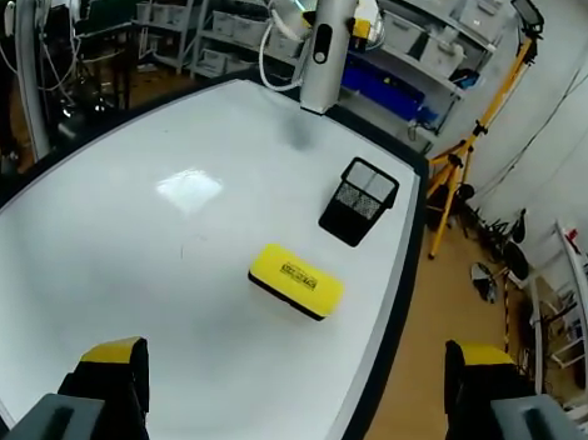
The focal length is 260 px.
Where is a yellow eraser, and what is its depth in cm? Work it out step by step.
Pixel: (305, 286)
Opposite edges: (255, 258), (336, 305)
Span in the image = √((336 - 255)² + (305 - 258)²) = 94 px
True span ≈ 10.7 cm
Depth = focal length × true span / span in the image = 260 × 10.7 / 94 = 29.6 cm
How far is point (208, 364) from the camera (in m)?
0.237
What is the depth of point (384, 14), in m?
1.243
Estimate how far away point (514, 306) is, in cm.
165.2
